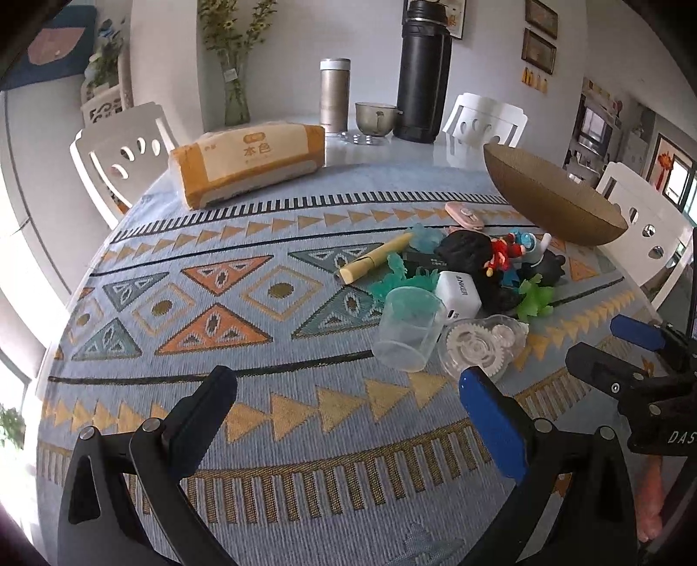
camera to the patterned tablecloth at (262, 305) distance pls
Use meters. 0.183 meters.
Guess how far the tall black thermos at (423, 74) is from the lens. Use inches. 16.9 inches.
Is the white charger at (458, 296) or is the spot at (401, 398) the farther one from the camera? The white charger at (458, 296).
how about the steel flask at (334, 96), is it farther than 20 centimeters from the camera Yep.
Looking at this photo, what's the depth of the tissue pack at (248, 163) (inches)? 10.9 inches.
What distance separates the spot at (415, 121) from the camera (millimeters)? 522 millimeters.
